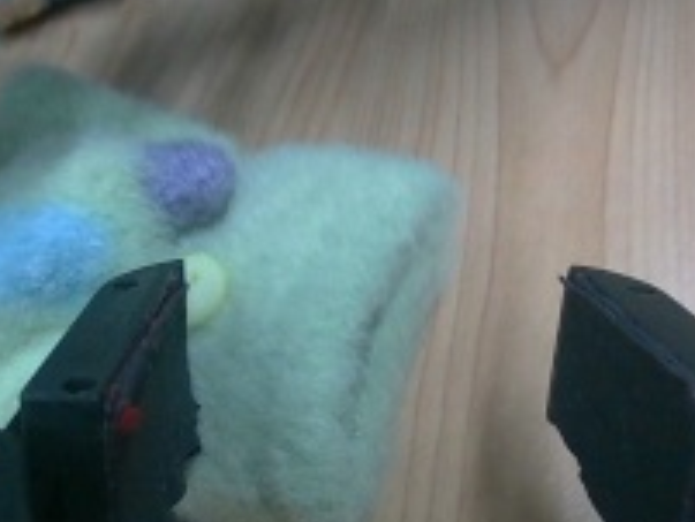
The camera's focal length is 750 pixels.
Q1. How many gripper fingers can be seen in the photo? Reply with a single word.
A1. Two

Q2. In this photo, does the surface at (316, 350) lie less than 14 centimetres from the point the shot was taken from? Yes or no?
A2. Yes

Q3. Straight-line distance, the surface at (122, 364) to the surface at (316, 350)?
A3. 3.6 centimetres

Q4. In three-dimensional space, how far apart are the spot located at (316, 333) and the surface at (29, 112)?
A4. 5.7 centimetres

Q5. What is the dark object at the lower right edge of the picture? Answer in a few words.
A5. a gripper finger

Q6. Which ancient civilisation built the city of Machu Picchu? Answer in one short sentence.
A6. The Inca built Machu Picchu.

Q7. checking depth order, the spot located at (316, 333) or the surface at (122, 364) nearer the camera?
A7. The surface at (122, 364)

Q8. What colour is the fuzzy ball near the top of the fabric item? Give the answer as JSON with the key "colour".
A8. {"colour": "purple"}

